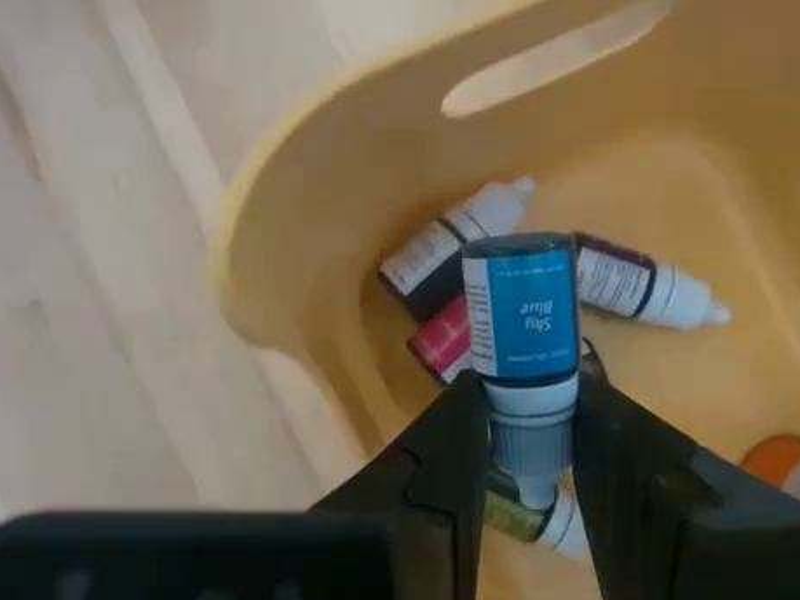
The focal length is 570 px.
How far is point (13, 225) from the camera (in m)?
0.160
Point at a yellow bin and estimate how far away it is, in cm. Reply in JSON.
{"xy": [314, 175], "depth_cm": 10.4}
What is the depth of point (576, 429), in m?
0.096
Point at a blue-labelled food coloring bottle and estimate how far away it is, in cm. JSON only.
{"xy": [520, 314], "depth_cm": 9.2}
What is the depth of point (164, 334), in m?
0.161
